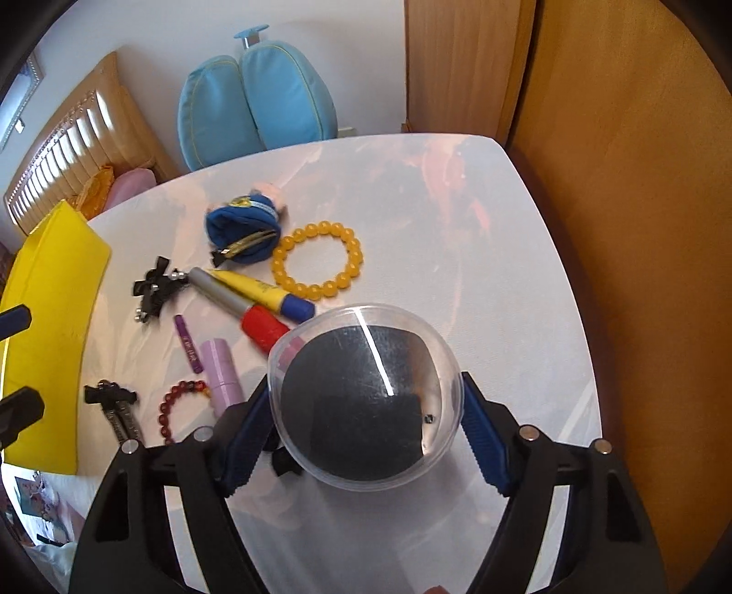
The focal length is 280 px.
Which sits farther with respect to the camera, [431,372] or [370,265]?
[370,265]

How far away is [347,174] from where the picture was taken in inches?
10.65

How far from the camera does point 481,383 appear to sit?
6.87 inches

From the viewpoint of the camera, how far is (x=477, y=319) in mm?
194

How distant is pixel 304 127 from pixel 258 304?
60.8 cm

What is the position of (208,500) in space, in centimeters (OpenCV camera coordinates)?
(-3.8, 4.7, 4.6)

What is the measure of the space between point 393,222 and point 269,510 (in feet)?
0.820

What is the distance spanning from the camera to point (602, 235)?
18.2 cm

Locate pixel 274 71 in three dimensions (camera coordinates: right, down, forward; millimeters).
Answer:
(-234, -572, 480)

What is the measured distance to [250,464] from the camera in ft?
0.247

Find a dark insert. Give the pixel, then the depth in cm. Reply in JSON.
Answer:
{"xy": [366, 402], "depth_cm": 9.5}

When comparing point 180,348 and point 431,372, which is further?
point 180,348

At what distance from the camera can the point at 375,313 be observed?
11.1cm

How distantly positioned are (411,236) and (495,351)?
0.115m

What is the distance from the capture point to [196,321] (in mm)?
212

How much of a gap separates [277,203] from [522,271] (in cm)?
22.2

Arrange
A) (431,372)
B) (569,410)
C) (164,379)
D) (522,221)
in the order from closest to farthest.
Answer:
1. (431,372)
2. (569,410)
3. (164,379)
4. (522,221)

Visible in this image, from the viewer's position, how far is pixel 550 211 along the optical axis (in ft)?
0.856
